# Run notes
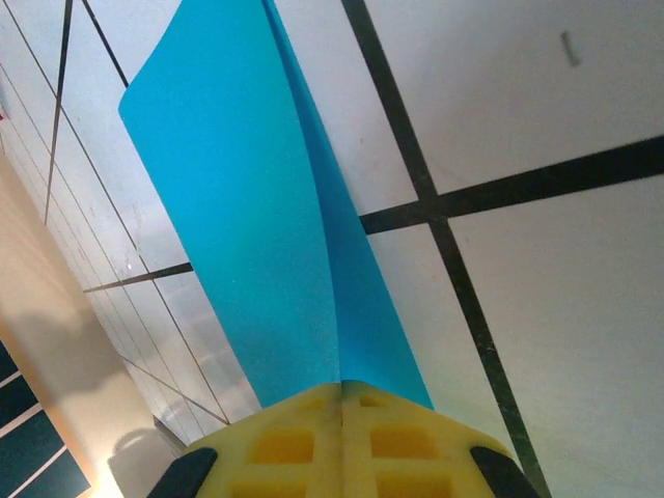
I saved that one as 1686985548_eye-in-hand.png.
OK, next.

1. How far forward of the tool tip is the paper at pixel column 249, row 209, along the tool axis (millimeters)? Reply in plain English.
I'd say 31 mm.
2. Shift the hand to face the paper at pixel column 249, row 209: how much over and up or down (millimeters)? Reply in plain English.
Move the gripper 23 mm left and 36 mm up.
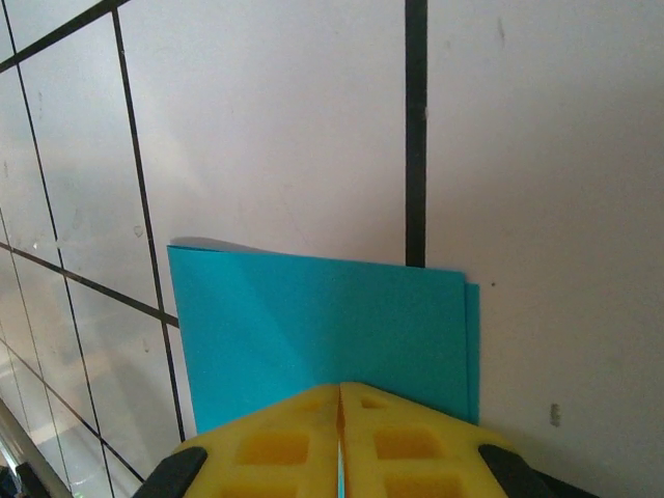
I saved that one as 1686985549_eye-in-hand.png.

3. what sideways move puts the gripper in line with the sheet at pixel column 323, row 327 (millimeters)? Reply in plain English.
Just about 4 mm left.
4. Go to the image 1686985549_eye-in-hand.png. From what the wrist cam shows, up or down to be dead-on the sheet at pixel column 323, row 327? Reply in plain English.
Looks like up.
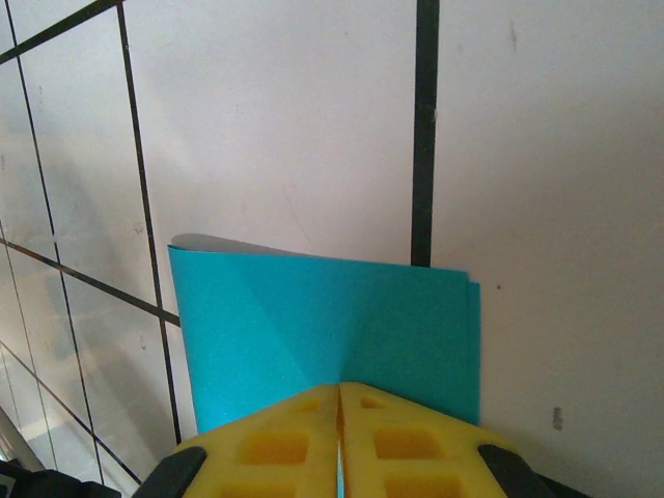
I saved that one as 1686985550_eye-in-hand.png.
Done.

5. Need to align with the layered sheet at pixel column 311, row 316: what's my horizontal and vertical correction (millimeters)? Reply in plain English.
It needs 7 mm left and 17 mm up.
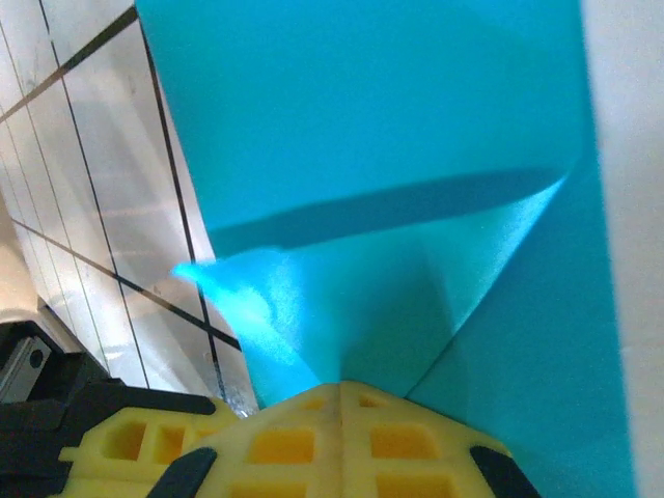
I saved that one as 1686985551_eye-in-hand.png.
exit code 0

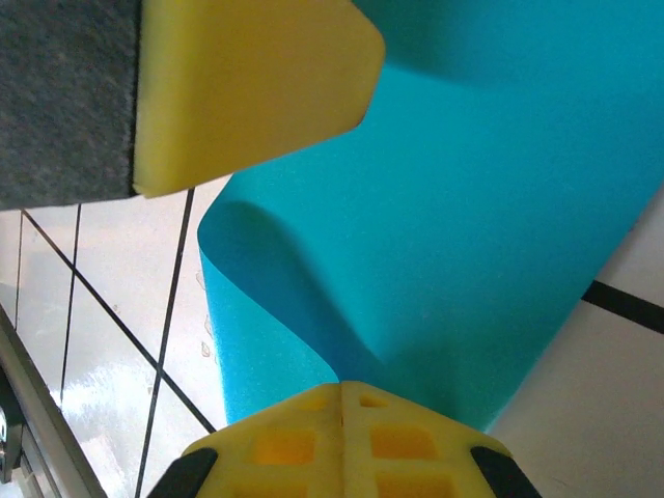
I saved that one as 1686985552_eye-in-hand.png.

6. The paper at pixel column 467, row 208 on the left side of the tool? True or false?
false
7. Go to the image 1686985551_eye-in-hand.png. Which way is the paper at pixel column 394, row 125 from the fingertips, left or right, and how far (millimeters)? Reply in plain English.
For the paper at pixel column 394, row 125: 8 mm right.
